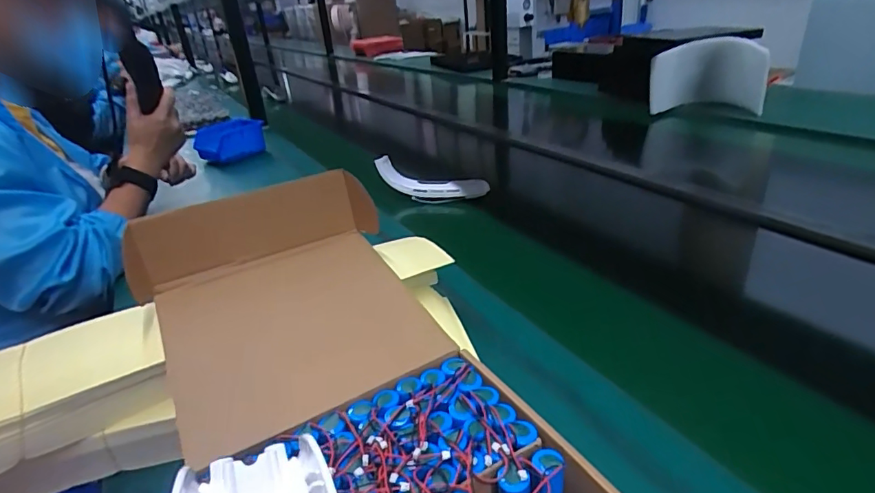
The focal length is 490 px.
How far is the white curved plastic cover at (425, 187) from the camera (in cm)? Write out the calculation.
Edges: (374, 163), (488, 192)
Real size ~ 21.1 cm
Size in pixels = sqrt((488 - 374)**2 + (192 - 163)**2) = 118 px
Depth = focal length * real size / size in pixels = 490 * 21.1 / 118 = 87.6 cm
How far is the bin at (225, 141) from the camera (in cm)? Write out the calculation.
Edges: (193, 148), (263, 133)
Real size ~ 18.0 cm
Size in pixels = sqrt((263 - 193)**2 + (148 - 133)**2) = 72 px
Depth = focal length * real size / size in pixels = 490 * 18.0 / 72 = 122.5 cm
